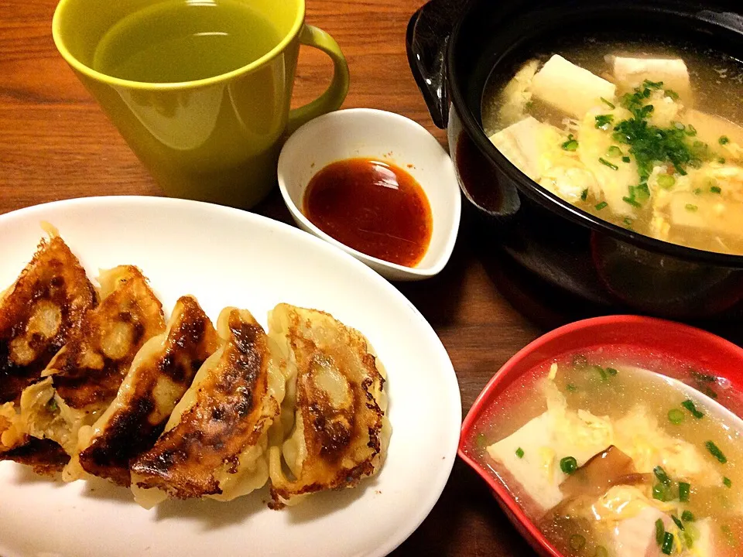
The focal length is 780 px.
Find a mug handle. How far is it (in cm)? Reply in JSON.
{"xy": [334, 86], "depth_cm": 40.2}
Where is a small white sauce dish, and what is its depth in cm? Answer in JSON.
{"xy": [382, 148], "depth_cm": 42.4}
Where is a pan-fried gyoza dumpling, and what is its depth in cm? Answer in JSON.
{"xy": [326, 406], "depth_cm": 31.2}
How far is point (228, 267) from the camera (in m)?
0.379
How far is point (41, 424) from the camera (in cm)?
31.5
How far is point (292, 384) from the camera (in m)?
0.323
